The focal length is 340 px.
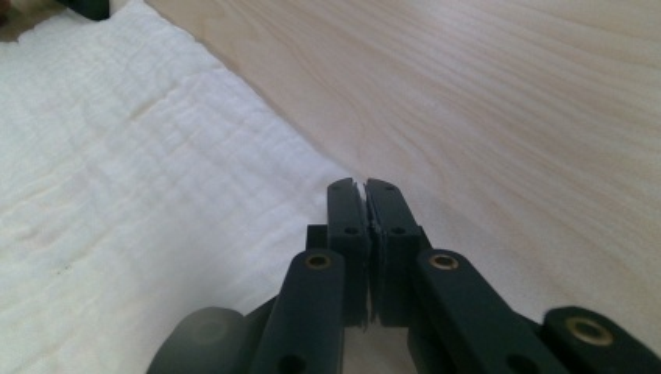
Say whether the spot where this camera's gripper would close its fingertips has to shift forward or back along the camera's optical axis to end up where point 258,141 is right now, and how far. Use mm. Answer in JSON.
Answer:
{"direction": "forward", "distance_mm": 30}

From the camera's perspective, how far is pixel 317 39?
0.568 feet

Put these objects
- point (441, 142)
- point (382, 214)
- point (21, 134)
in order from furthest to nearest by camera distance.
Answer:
point (21, 134)
point (441, 142)
point (382, 214)

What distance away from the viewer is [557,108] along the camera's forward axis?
0.124m

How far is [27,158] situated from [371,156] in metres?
0.173

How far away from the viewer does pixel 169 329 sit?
3.56 inches

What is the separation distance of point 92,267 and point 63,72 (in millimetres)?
161

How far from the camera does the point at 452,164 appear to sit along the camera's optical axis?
121 mm

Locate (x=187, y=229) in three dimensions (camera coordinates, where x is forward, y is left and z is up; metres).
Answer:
(0.124, 0.052, -0.015)

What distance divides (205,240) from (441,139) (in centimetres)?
9.1

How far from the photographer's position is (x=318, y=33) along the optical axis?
0.175m

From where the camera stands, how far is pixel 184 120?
15.7 cm

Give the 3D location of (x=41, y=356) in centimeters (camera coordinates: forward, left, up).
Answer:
(9.3, 8.0, -4.7)

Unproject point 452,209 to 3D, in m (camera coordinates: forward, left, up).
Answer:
(0.112, -0.041, -0.007)

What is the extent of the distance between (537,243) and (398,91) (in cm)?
7.9

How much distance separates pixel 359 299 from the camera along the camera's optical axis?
0.255ft

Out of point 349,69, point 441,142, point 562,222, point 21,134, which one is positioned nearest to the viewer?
point 562,222

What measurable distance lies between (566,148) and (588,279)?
4.5cm

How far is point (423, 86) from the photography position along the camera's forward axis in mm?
143

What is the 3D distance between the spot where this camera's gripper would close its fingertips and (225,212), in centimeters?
5.0

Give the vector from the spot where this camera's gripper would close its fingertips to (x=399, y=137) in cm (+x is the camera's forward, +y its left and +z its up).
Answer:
(1.9, -1.8, 2.8)

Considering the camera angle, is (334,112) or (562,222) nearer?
(562,222)

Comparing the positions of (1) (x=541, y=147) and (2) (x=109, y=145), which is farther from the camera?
(2) (x=109, y=145)

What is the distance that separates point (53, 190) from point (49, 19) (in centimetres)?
18.4

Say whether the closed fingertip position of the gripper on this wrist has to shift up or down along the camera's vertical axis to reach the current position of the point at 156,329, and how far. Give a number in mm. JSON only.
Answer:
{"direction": "down", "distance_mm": 30}

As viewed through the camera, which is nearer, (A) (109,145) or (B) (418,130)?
(B) (418,130)

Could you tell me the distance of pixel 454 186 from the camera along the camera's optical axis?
0.383 ft
